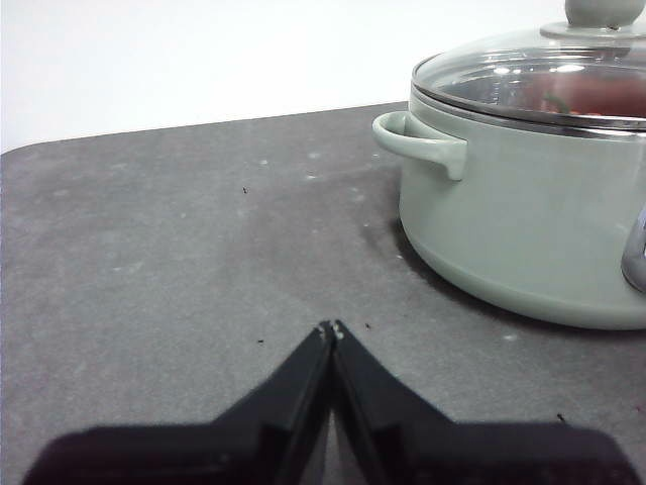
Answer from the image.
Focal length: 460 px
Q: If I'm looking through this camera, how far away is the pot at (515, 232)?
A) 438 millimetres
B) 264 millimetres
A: B
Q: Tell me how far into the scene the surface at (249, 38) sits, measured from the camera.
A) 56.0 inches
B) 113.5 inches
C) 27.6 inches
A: C
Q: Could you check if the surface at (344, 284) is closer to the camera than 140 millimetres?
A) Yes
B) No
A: B
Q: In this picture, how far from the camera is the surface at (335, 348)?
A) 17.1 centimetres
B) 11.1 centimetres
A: B
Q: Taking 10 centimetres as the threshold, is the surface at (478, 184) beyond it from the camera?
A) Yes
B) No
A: A
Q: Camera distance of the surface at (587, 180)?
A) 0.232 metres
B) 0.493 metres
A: A
